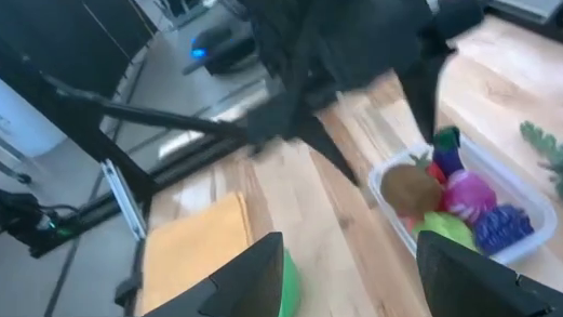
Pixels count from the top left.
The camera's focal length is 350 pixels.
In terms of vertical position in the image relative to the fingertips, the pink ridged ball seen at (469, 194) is further up.
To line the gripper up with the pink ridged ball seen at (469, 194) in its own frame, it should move 5.4 in right and 3.0 in down.
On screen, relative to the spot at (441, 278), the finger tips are higher.
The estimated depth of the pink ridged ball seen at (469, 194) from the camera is 13.6 in.
